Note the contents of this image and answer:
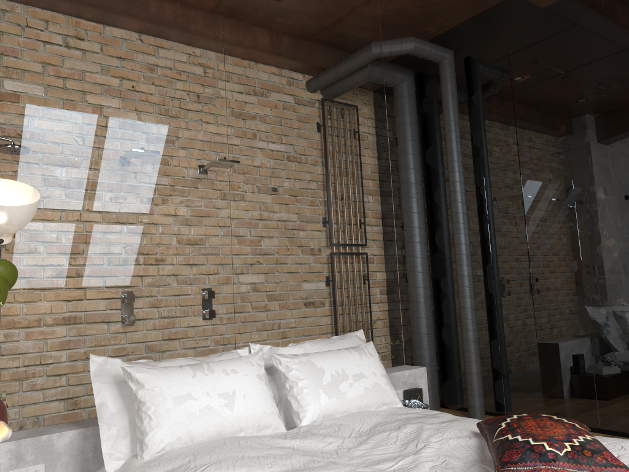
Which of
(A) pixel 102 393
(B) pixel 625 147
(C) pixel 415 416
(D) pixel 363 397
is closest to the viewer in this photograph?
(A) pixel 102 393

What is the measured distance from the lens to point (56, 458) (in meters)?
2.41

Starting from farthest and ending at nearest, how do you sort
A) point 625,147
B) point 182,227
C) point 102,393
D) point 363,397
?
point 625,147, point 182,227, point 363,397, point 102,393

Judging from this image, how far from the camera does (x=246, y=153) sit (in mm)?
3440

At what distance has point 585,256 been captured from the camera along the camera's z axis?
389 centimetres

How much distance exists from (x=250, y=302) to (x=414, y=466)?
1.56 metres

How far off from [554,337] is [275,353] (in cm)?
225

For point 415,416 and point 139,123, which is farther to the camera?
point 139,123

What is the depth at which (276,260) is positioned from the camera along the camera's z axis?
11.4 feet

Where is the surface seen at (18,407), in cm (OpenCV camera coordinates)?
(-137, 79, 252)

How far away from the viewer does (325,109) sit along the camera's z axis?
3.89 m

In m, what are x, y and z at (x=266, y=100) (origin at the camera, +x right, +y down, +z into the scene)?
(-0.32, -0.89, 3.58)

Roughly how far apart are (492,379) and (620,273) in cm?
135

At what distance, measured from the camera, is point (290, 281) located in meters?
3.53

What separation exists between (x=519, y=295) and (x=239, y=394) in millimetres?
2653

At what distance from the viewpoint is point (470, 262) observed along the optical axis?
446cm

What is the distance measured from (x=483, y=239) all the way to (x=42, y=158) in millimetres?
3368

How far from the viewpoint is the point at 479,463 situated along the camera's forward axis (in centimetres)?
204

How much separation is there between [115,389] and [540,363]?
3.12 metres

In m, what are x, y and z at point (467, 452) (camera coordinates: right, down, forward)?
(0.61, 0.86, 2.16)

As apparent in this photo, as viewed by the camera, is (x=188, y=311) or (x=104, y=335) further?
(x=188, y=311)

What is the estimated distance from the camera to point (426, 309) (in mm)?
4798

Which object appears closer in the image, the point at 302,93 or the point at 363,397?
the point at 363,397
